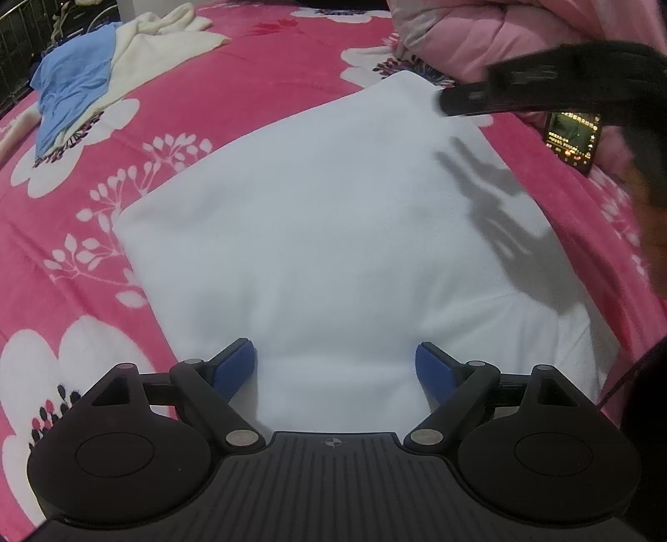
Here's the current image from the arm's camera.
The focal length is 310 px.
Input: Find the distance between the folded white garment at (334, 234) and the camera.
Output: That's 0.175 m.
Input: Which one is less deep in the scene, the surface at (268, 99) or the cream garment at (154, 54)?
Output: It looks like the surface at (268, 99) is nearer.
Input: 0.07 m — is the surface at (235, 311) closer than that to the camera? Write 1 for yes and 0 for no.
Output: 0
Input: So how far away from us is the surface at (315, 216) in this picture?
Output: Roughly 0.179 m from the viewpoint.
